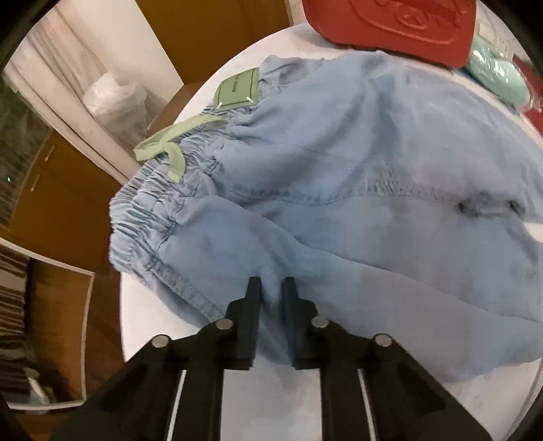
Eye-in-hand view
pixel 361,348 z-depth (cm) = 6.4
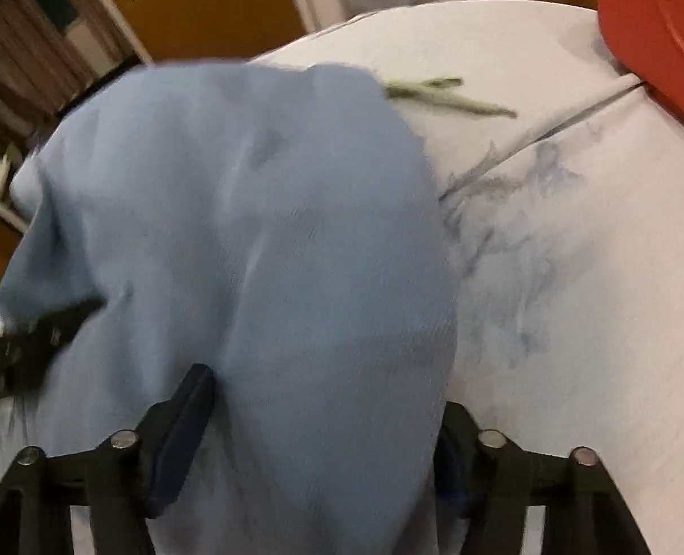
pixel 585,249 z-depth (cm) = 15.9
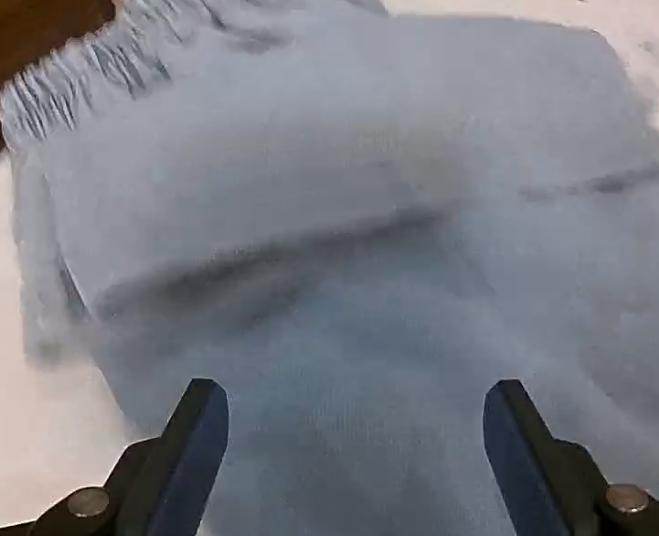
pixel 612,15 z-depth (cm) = 32.4
